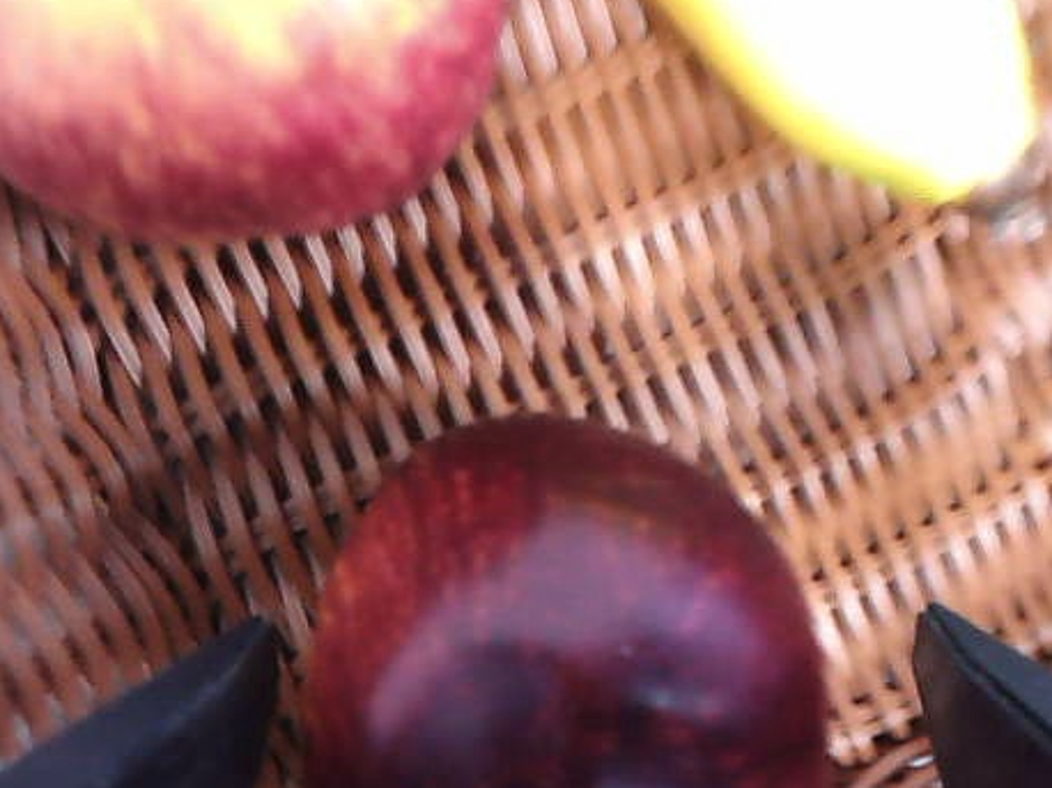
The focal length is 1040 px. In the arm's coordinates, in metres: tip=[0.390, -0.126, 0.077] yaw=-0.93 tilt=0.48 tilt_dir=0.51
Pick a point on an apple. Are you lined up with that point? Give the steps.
Apple: pixel (198, 37)
Where the gripper would land: (609, 640)
Offset right in the image ≈ -0.040 m
Offset up in the image ≈ 0.060 m
Image right, in the arm's axes = (cos(yaw), sin(yaw)) = (cos(-0.93), sin(-0.93)) = (0.598, -0.802)
Image up, in the arm's axes = (-sin(yaw), cos(yaw)) = (0.802, 0.598)
Move = offset right × image right + offset up × image up = -0.040 × (0.598, -0.802) + 0.060 × (0.802, 0.598) = (0.024, 0.068) m
Target = tip + move = (0.390, -0.126) + (0.024, 0.068) = (0.414, -0.058) m
Distance to move = √(0.024² + 0.068²) = 0.072 m
Lined up (within 0.02 m)? 0.072 ≥ 0.02, so no
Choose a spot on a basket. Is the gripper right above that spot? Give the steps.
Basket: pixel (1050, 433)
Where the gripper would land: (609, 640)
Offset right in the image ≈ 0.075 m
Offset up in the image ≈ 0.027 m
Image right, in the arm's axes = (cos(yaw), sin(yaw)) = (cos(-0.93), sin(-0.93)) = (0.598, -0.802)
Image up, in the arm's axes = (-sin(yaw), cos(yaw)) = (0.802, 0.598)
Move = offset right × image right + offset up × image up = 0.075 × (0.598, -0.802) + 0.027 × (0.802, 0.598) = (0.067, -0.044) m
Target = tip + move = (0.390, -0.126) + (0.067, -0.044) = (0.457, -0.170) m
Distance to move = √(0.067² + (-0.044)²) = 0.080 m
Lined up (within 0.02 m)? 0.080 ≥ 0.02, so no
